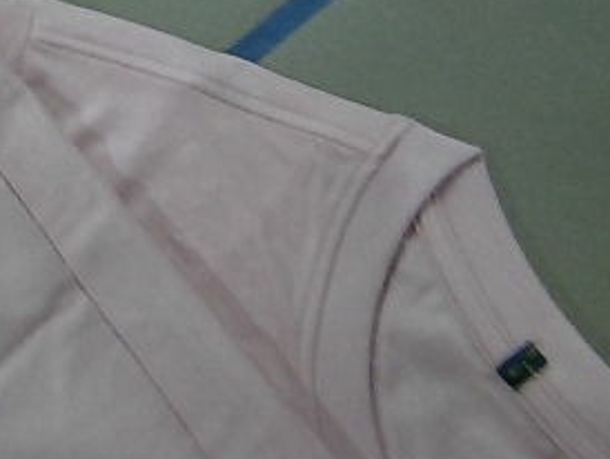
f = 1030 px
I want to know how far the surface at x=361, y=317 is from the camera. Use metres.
The surface at x=361, y=317 sits about 0.305 m away.
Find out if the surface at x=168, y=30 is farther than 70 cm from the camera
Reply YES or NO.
NO
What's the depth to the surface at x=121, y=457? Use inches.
Depth: 12.2 in.
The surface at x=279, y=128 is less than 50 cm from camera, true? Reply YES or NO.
YES
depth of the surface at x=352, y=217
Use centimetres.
The depth is 31.0 cm.
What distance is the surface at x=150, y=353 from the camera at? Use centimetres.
The camera is 31.4 cm from the surface at x=150, y=353.
